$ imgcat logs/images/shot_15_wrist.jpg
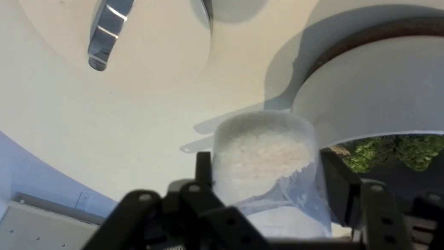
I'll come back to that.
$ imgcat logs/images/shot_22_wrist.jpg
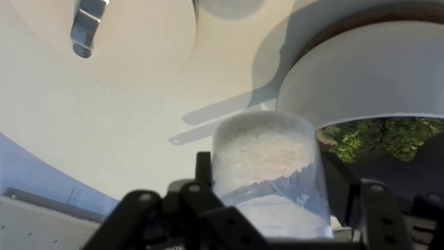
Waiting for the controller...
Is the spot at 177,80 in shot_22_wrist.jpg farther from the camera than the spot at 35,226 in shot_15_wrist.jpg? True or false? False
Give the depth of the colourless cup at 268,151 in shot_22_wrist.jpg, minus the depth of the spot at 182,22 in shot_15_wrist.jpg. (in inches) -5.4
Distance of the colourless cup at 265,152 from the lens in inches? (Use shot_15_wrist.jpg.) 6.3
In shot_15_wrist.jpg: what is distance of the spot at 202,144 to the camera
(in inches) 20.1
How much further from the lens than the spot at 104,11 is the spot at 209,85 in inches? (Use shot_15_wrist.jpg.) 4.3
